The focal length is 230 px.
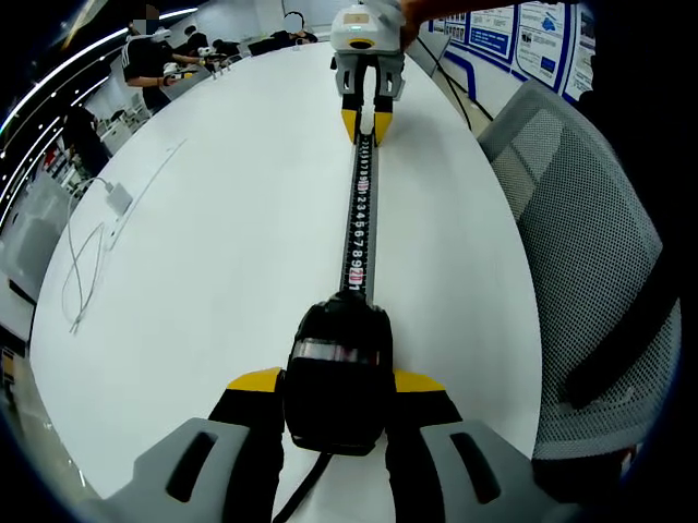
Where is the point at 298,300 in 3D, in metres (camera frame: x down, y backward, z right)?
(0.028, -0.181, -0.037)

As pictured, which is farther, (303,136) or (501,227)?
(303,136)

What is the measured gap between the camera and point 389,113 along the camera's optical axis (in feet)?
0.78

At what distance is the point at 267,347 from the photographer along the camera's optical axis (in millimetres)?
164

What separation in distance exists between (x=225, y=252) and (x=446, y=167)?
276 millimetres

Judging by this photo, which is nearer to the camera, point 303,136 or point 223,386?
point 223,386

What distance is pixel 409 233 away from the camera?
20.8 centimetres

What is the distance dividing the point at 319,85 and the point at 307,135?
0.28 meters

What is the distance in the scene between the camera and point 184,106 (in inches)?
21.63

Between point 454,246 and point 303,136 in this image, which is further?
point 303,136

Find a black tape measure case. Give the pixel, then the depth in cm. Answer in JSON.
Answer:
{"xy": [337, 369], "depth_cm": 7.7}

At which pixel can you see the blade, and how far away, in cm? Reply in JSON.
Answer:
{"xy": [360, 207], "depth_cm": 22.0}

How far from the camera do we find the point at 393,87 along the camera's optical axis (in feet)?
0.71

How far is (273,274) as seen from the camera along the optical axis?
0.636 feet

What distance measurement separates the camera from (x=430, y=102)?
1.183 feet

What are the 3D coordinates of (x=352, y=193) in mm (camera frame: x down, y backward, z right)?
(-74, -230, 9)

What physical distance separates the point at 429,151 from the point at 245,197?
24.2cm

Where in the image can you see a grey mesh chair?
[589, 263]

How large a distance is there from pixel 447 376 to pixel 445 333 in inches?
1.35

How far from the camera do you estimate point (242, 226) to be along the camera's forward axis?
222mm
